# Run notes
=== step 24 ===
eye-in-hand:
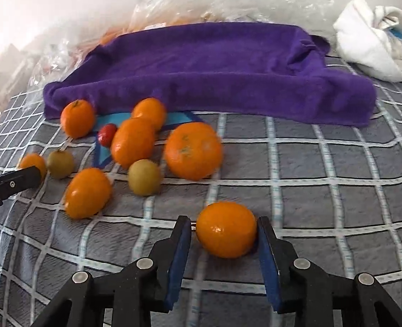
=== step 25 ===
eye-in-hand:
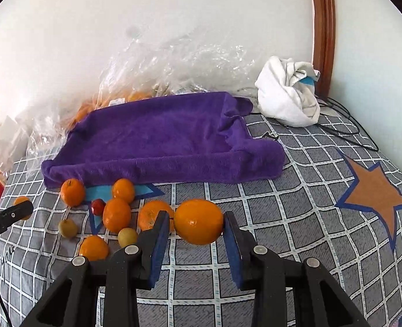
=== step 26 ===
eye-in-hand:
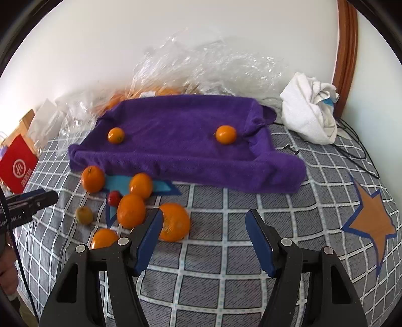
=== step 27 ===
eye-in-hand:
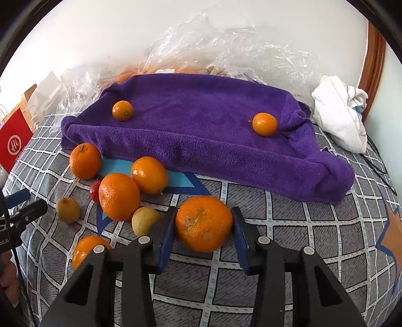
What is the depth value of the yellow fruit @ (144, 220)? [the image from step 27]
Approximately 0.101 meters
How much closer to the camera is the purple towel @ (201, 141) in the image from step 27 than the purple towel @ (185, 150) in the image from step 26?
0.114 meters
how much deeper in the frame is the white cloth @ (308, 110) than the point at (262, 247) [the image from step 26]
Approximately 0.146 meters
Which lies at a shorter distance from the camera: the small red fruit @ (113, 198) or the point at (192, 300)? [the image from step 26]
The point at (192, 300)
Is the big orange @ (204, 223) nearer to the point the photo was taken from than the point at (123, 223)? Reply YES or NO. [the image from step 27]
YES
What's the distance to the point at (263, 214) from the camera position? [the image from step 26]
Approximately 0.169 meters
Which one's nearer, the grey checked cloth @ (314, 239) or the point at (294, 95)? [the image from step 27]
The grey checked cloth @ (314, 239)
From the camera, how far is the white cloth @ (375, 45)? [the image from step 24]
Approximately 0.190 meters
